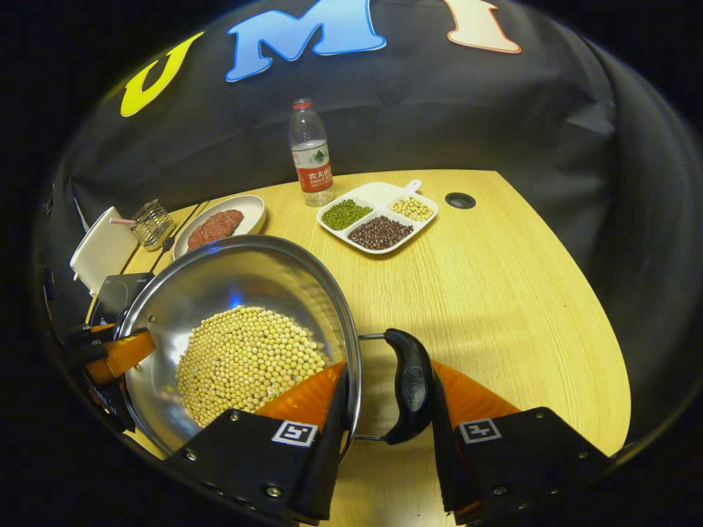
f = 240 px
The distance from the camera to the spot at pixel 305,152 is 33.5 centimetres.
The distance from the camera to the spot at pixel 532,245 is 26.5 centimetres.
The distance from the camera to the spot at pixel 376,160 is 47.5 centimetres.
The distance from the camera to the spot at pixel 378,309 is 24.5 centimetres.
The distance from the camera to the spot at pixel 563,334 is 16.6 centimetres.
